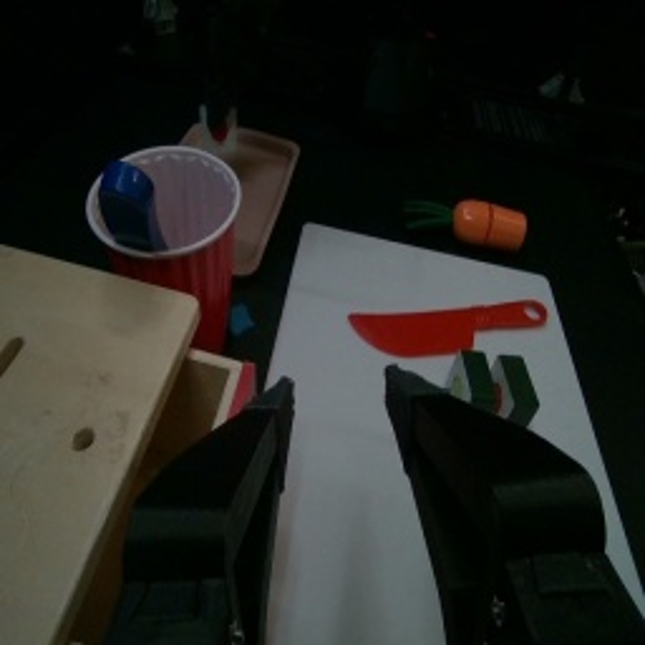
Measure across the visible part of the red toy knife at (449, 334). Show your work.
True span ≈ 3.9 cm
Opposite edges: (447, 308), (451, 353)
Span in pixels = √((451 − 447)² + (353 − 308)²) = 45 px
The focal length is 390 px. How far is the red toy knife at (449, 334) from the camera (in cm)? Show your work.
Distance from the camera = focal length × true span ÷ span in pixels = 390 × 3.9 ÷ 45 = 33.8 cm
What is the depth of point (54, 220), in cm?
39.7
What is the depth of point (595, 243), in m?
0.463
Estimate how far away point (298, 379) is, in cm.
31.5
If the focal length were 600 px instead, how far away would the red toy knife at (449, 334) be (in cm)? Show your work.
Distance from the camera = focal length × true span ÷ span in pixels = 600 × 3.9 ÷ 45 = 52.0 cm
